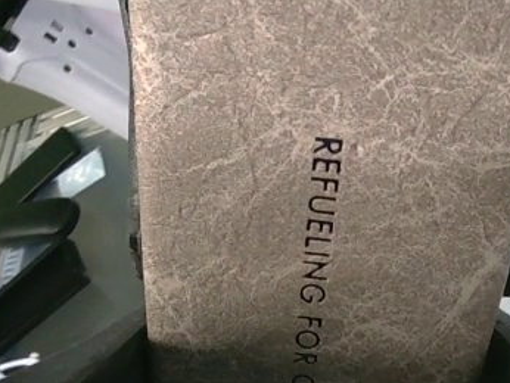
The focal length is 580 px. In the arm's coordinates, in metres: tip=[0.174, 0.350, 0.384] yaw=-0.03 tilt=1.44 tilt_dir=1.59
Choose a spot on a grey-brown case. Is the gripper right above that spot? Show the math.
Grey-brown case: pixel (348, 43)
Where the gripper would land: (318, 303)
Offset right in the picture ≈ 0.033 m
Offset up in the picture ≈ 0.006 m
Picture right, in the arm's axes = (cos(yaw), sin(yaw)) = (cos(-0.03), sin(-0.03)) = (1.000, -0.030)
Picture up, in the arm's axes = (-sin(yaw), cos(yaw)) = (0.030, 1.000)
Move = offset right × picture right + offset up × picture up = 0.033 × (1.000, -0.030) + 0.006 × (0.030, 1.000) = (0.033, 0.005) m
Target = tip + move = (0.174, 0.350) + (0.033, 0.005) = (0.207, 0.355) m
Length of the move = √(0.033² + 0.005²) = 0.033 m
Lined up (within 0.02 m)? 0.033 ≥ 0.02, so no
